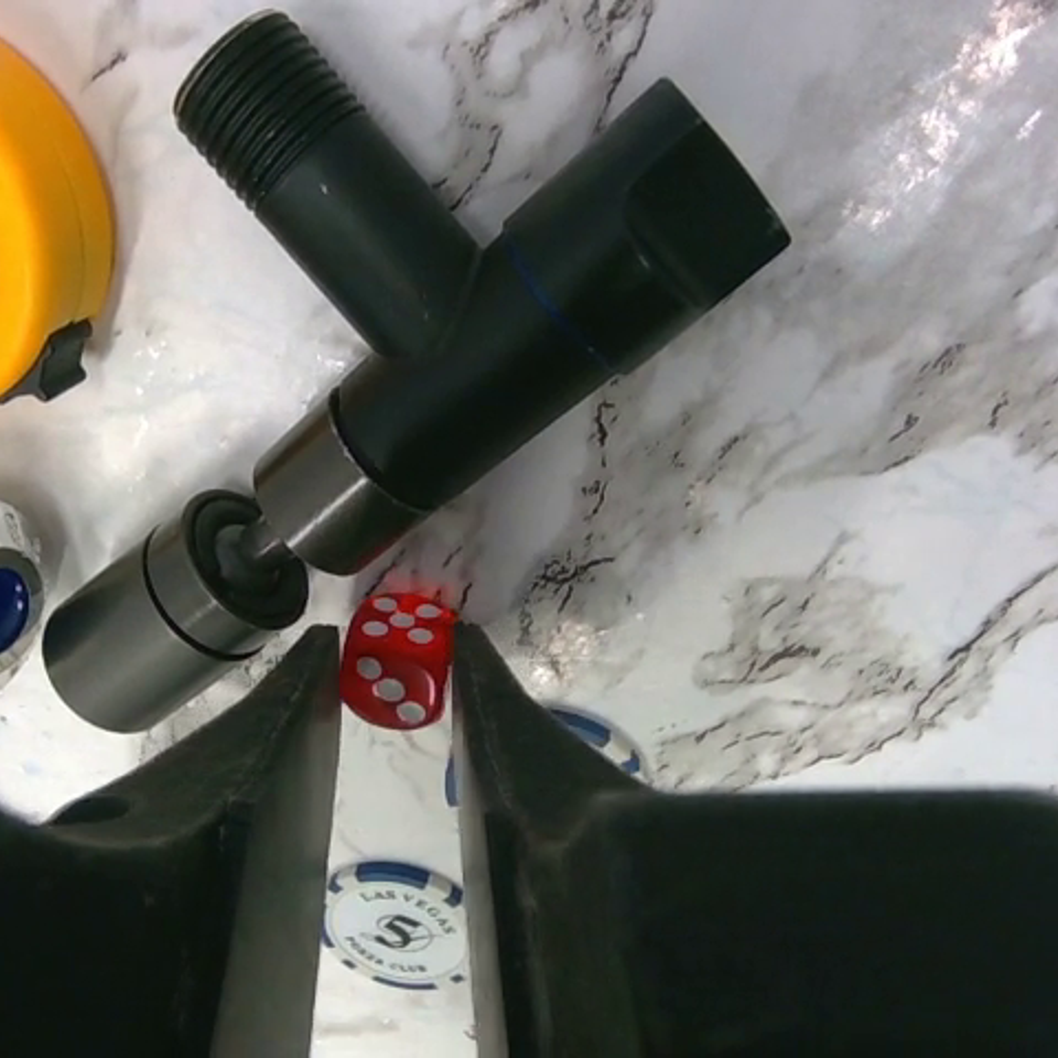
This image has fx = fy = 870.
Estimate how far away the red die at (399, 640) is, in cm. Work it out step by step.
True size ~ 2.3 cm
Edge pixels: (387, 726), (406, 592)
Size in the image = sqrt((406 - 387)**2 + (726 - 592)**2) = 135 px
Distance from the camera = focal length * true size / size in the image = 870 * 2.3 / 135 = 14.8 cm
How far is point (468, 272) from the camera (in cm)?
10.9
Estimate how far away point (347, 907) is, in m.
0.20
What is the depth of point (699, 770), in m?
0.16
